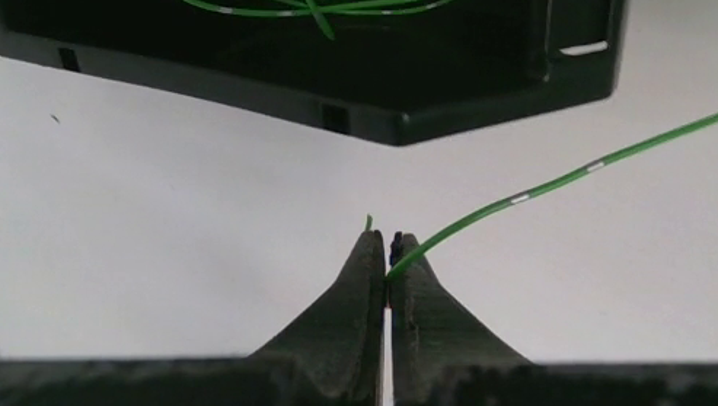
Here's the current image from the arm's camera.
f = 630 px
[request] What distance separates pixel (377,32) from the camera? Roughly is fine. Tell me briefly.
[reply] Depth: 18 cm.
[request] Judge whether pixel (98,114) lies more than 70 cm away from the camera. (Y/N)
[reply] N
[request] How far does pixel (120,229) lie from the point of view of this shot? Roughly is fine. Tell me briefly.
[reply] I'd say 36 cm.
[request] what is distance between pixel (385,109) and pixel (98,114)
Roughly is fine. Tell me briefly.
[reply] I'd say 22 cm.
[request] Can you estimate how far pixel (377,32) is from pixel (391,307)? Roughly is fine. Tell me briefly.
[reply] The distance is about 10 cm.
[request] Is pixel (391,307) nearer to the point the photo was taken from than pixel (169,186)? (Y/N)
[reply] Y
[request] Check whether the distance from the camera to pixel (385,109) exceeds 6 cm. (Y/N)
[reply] Y
